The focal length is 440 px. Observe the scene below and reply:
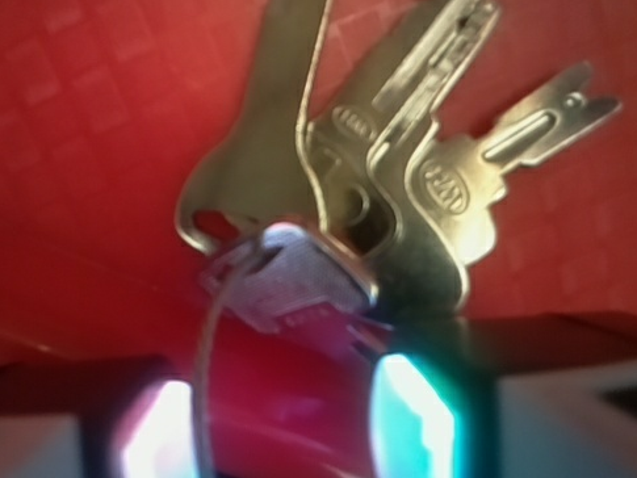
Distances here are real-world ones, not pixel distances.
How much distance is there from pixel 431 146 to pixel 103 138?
51 mm

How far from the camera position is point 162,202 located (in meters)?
0.07

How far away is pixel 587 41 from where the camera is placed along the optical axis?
7.0cm

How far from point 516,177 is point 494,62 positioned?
0.75 inches

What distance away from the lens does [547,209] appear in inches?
2.98

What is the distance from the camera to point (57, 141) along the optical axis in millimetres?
64

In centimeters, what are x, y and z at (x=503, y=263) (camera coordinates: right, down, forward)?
(3.2, 0.4, 7.7)

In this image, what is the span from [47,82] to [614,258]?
10.1 centimetres

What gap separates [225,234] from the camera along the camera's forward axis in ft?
0.22

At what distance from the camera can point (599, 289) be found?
0.08 m

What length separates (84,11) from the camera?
0.197 feet

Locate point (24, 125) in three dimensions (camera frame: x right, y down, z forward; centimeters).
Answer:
(-4.6, -1.8, 6.3)

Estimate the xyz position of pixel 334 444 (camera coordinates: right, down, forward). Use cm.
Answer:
(0.2, 3.1, 6.6)

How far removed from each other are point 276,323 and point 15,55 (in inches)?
2.29

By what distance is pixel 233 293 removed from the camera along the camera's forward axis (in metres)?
0.07

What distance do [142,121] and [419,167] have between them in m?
0.04

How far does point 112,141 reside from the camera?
0.07 metres
